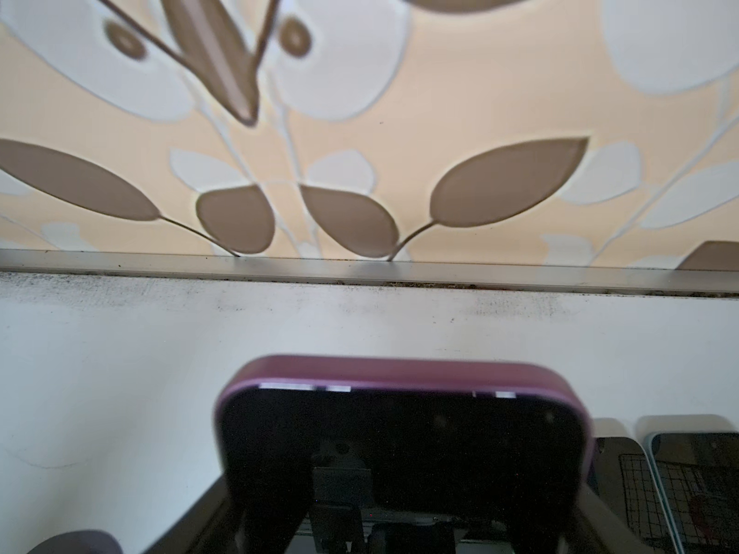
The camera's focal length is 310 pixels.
How much distance separates the camera from point (554,71)? I need it in cm.
14.9
How much distance separates the camera from point (106,153)? I need it in cm.
24.0
How much distance separates the camera from point (684,252)? I need it in cm.
25.3
How much distance separates the camera from point (722,104)? I need it in cm.
14.9
How much distance separates the camera from point (239,456)? I need it in cm.
6.5
How much distance separates the camera from point (138,245)? I need it in cm.
34.3
How far is point (239,456) away from point (138,245)? I need it in cm.
35.4
distance camera point (632,207)
I need it in cm.
21.9
